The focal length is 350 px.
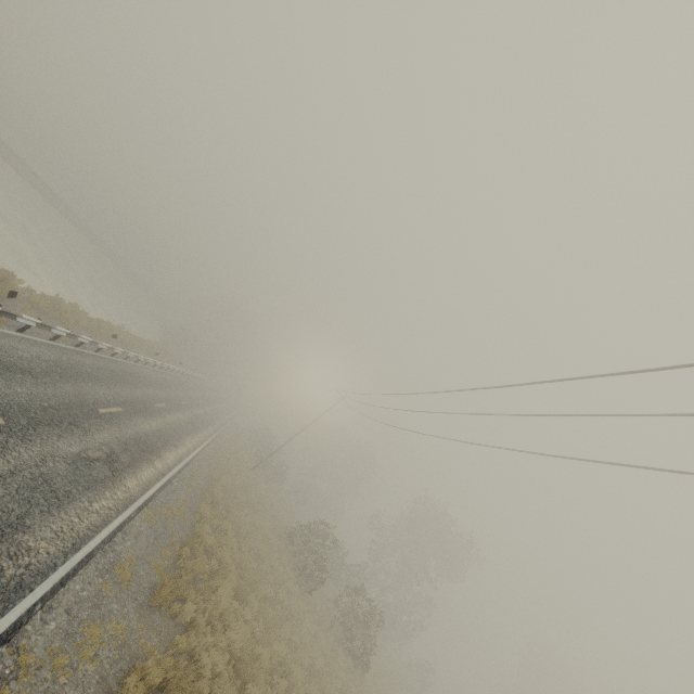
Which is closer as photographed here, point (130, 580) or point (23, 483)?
point (23, 483)

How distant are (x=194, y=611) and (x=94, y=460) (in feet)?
17.8

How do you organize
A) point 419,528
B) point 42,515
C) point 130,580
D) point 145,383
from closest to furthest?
point 42,515 → point 130,580 → point 145,383 → point 419,528

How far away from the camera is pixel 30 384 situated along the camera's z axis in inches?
412

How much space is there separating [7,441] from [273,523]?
2132cm

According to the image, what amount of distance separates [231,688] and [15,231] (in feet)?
98.0

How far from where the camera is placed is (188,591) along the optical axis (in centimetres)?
1009

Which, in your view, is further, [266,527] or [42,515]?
[266,527]

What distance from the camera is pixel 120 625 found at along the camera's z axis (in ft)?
24.2

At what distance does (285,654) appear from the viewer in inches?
524

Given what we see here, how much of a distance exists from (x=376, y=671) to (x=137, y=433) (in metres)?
22.3

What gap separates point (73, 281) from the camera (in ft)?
92.7

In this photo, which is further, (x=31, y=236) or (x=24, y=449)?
(x=31, y=236)

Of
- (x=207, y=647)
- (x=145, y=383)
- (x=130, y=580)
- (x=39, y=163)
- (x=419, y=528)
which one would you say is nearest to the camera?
(x=130, y=580)

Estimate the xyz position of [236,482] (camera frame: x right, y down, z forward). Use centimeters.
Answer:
(-794, 974, 2503)

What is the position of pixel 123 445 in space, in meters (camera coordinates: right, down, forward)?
(-8.45, 3.71, 13.10)
